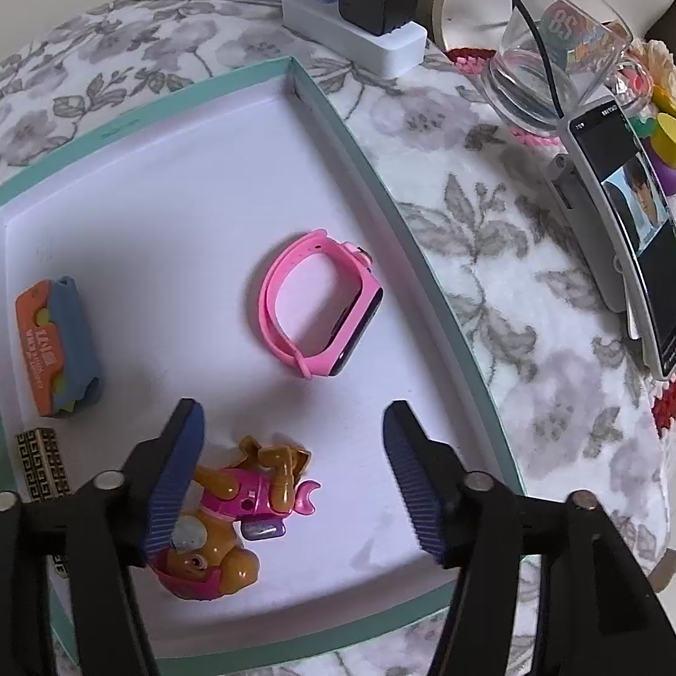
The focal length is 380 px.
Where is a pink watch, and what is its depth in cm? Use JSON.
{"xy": [350, 259], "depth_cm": 16.9}
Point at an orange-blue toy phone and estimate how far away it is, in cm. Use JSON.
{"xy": [56, 343], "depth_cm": 16.2}
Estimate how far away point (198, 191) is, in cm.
20.4
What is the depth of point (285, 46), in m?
0.245
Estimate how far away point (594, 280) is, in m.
0.173
